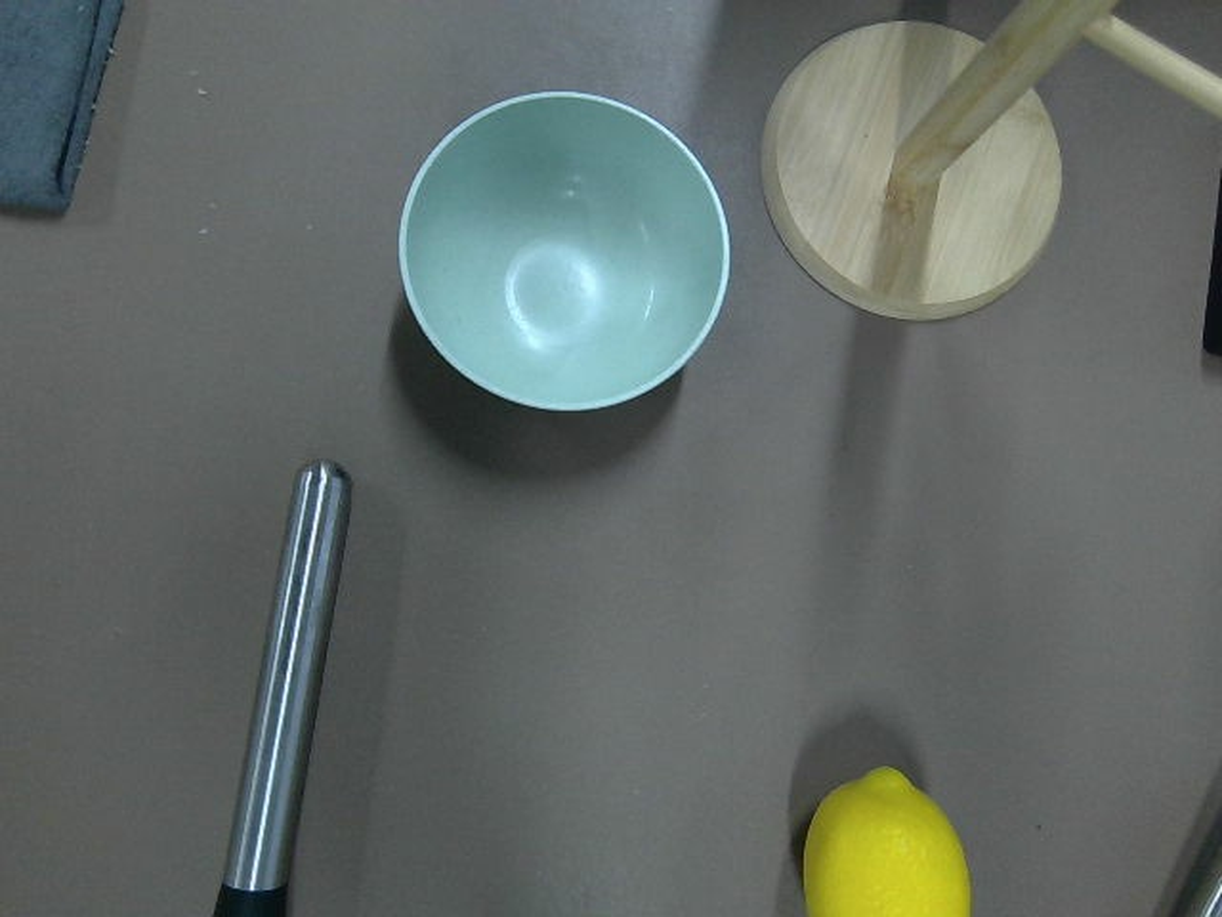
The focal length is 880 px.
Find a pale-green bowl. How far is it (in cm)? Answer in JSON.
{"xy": [566, 237], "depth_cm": 40.3}
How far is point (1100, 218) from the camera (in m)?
0.441
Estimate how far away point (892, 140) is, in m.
0.424
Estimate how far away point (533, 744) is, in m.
0.384
